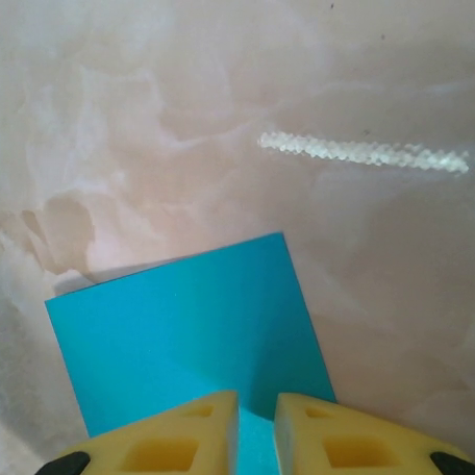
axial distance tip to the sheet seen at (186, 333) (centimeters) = 1.7
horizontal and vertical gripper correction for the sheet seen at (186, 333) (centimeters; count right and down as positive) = [-1.9, -0.9]
